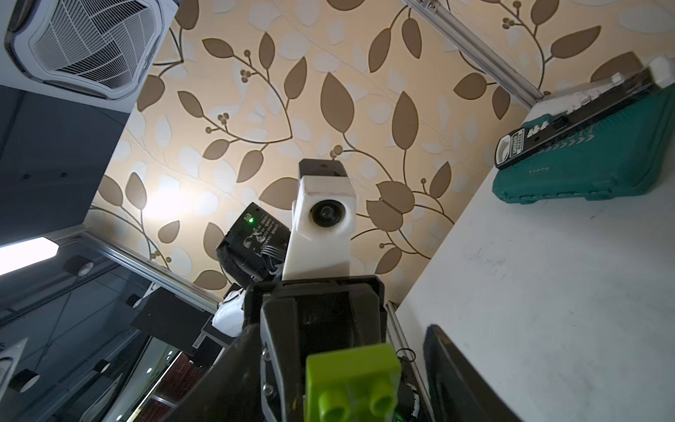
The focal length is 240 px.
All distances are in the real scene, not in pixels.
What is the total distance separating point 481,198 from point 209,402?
29.35 inches

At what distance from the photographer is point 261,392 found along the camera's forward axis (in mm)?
138

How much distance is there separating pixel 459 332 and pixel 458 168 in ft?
1.503

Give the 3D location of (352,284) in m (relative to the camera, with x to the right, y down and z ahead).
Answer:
(0.007, 0.056, 0.181)

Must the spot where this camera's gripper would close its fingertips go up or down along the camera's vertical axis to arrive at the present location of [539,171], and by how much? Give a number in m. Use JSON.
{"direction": "up", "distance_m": 0.114}

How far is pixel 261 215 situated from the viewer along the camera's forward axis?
0.866ft

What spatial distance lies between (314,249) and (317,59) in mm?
660

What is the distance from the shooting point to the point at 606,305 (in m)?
0.311

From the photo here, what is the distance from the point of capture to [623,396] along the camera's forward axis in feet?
0.858

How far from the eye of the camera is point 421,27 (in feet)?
2.199

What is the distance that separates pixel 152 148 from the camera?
711 mm

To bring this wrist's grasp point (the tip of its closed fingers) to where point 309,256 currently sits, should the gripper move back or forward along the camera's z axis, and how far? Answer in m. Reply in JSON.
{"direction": "forward", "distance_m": 0.081}

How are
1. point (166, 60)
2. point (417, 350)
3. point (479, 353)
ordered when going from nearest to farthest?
point (479, 353) < point (417, 350) < point (166, 60)

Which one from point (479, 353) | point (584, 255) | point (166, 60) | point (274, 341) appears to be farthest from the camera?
point (166, 60)

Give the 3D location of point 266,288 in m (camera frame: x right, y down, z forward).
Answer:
(-0.059, 0.059, 0.182)

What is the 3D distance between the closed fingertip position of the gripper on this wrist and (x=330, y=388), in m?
0.020

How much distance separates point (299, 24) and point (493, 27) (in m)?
0.523

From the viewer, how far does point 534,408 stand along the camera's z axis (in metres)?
0.324

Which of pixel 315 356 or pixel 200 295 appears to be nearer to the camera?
pixel 315 356

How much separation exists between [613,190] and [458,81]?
1.576 ft

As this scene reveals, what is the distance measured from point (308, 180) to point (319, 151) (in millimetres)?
591

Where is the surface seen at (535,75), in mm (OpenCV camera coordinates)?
(528, -338, 650)

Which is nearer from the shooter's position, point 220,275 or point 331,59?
point 331,59

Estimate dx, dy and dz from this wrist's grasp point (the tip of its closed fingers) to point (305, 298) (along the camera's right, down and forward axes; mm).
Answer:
(-27, 9, 71)

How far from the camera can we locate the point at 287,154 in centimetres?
72.8

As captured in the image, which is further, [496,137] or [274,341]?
[496,137]

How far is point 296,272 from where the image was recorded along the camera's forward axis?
0.594 feet
